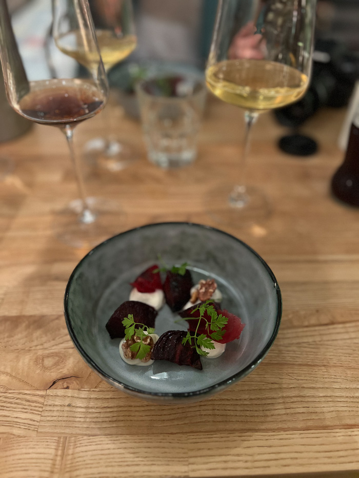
Is the water glass at x=171, y=117 nearer to the point the photo was taken from than the dark red beet chunk at x=229, y=327? (yes/no)
no

In terms of distance to the camera, which is greater: the surface at x=276, y=375 or the surface at x=279, y=206?
the surface at x=279, y=206

The surface at x=248, y=185 is further than the chervil sprig at x=210, y=328 by how much, in centimeters? Roughly is fine. Write numbers in words.
twenty-two centimetres

Estimate, in the real 3D scene, the distance from the chervil sprig at x=210, y=328 to the water glass at x=171, y=117. I need it in centimeters. Roughly is fine. Write numbers in words.
thirty-four centimetres

camera to the surface at x=262, y=373 distance pls
I need it in centimeters. Roughly is fine. Write numbers in words.
forty-five centimetres

